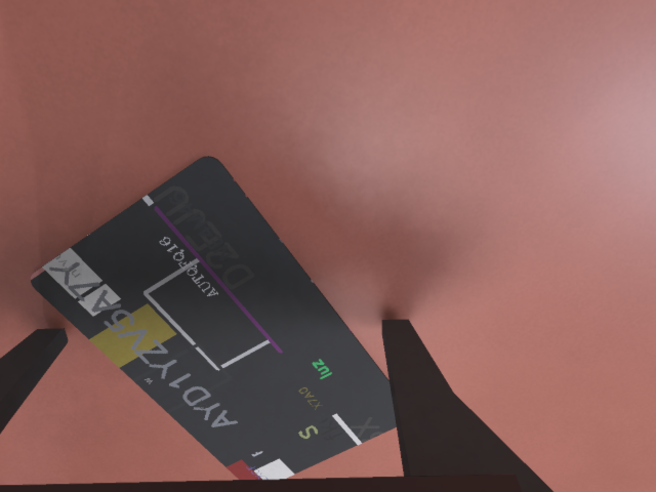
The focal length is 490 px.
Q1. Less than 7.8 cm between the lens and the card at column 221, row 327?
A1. No.

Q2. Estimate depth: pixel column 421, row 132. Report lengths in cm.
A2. ~9.7 cm.

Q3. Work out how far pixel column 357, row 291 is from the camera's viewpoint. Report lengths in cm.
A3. ~11.3 cm.

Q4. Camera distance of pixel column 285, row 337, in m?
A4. ~0.118 m.

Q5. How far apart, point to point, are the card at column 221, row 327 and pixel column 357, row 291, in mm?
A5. ~33 mm.

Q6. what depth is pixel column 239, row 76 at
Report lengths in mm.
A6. ~92 mm.

